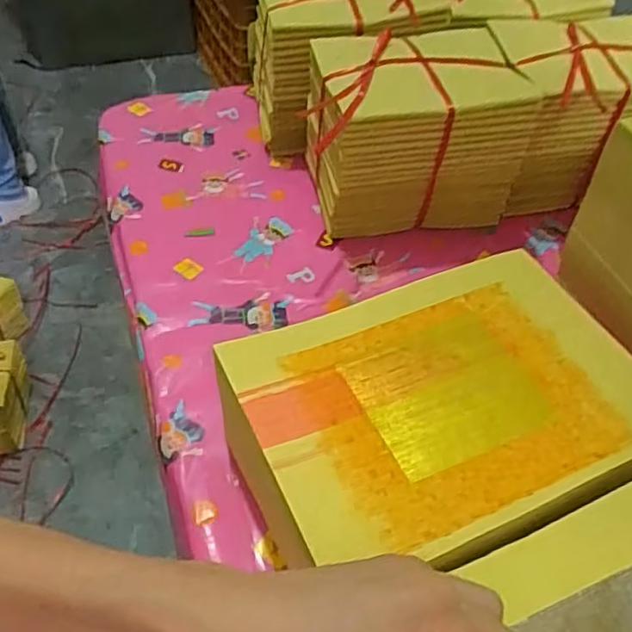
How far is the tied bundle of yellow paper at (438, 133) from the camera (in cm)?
58.8
